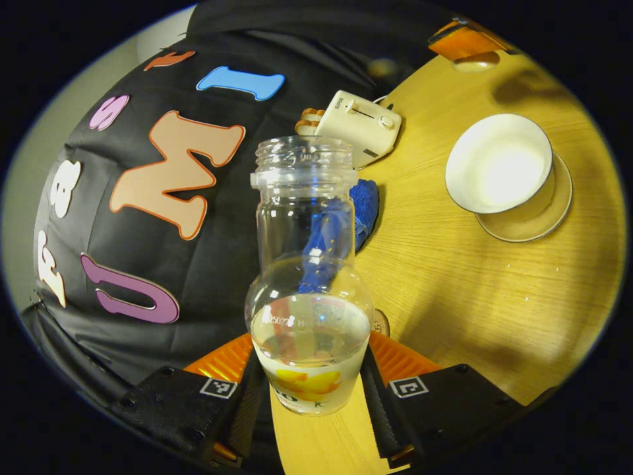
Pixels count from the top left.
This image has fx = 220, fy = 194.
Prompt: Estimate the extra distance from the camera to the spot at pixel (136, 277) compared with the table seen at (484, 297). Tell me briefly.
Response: by 0.275 meters

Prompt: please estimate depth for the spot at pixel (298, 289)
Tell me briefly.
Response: Estimated at 0.081 meters.

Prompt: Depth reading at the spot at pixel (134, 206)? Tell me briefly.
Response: Its depth is about 0.378 meters.

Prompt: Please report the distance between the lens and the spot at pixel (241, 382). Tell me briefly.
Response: That's 0.069 meters.

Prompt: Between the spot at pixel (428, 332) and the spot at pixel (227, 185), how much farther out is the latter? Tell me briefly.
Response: The spot at pixel (227, 185) is 0.288 meters farther back.

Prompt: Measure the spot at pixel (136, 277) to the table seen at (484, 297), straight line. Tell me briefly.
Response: Best guess: 0.675 meters.

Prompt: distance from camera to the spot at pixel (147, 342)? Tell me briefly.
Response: 0.427 meters from the camera.

